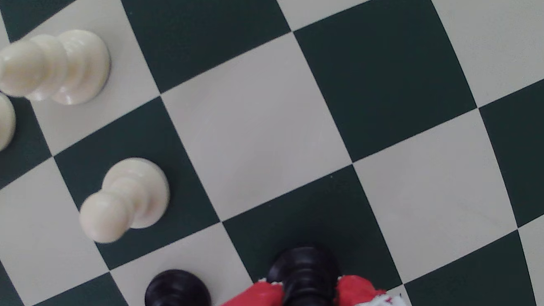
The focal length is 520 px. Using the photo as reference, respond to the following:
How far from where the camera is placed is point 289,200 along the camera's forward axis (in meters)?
0.130

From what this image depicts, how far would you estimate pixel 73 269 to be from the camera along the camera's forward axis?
13.6cm

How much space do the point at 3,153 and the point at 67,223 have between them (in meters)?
0.030

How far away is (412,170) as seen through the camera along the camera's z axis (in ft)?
0.418

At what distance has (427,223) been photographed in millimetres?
129

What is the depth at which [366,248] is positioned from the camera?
13.1 cm

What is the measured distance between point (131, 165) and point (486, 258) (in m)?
0.099

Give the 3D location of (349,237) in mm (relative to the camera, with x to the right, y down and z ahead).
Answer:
(20, 22, 130)

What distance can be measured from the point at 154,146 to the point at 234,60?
1.20 inches

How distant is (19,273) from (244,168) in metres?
0.080

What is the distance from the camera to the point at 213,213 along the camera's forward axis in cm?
13.1

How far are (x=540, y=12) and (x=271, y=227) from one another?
3.80 inches

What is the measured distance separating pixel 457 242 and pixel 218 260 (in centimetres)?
6.5

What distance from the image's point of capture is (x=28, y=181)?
13.3 cm

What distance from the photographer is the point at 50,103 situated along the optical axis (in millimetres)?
130

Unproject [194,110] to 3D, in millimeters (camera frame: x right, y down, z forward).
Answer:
(-20, -11, 128)

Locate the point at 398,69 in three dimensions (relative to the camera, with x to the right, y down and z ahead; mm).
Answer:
(32, -22, 124)

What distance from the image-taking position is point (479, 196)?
0.418 ft
